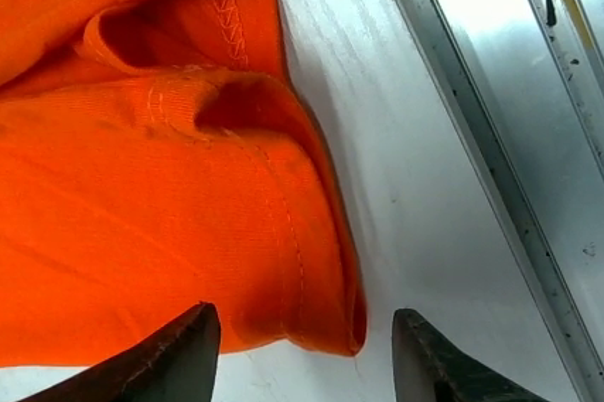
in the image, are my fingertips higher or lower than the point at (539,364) higher
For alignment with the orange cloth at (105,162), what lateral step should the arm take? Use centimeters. left 6.1 centimetres
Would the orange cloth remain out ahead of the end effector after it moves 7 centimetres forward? no
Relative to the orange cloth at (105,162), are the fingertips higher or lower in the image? lower
